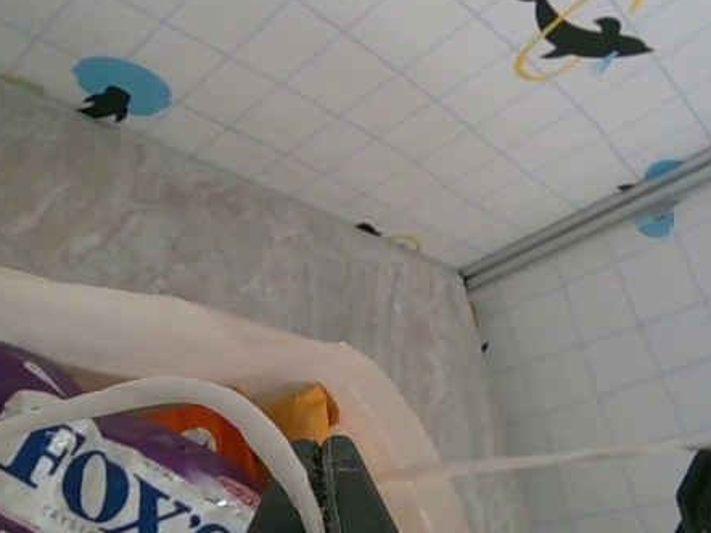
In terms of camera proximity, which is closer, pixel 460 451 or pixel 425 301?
pixel 460 451

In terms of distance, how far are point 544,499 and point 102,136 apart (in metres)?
0.726

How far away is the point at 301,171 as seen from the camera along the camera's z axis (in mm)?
707

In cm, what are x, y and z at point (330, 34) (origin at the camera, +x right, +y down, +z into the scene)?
(-2.2, -20.0, 54.0)

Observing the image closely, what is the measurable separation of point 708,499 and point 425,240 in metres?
0.767

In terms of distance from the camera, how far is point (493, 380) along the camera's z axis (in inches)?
38.27

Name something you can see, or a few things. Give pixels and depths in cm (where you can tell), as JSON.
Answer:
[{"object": "purple packet", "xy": [105, 524], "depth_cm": 17.4}, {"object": "orange packet", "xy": [291, 416]}]

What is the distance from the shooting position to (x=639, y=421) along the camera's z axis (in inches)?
32.49

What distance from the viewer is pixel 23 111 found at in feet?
1.587

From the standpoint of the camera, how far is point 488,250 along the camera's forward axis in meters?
0.975

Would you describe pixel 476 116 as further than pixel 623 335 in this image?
No

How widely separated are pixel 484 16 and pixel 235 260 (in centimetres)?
31.7

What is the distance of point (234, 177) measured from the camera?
25.71 inches

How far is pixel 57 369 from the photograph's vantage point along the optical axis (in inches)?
7.68

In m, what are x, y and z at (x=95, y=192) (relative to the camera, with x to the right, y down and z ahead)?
(-0.215, -0.061, 0.507)

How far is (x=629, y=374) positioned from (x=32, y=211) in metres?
0.738

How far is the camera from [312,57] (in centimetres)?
55.9

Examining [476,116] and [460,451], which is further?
[460,451]
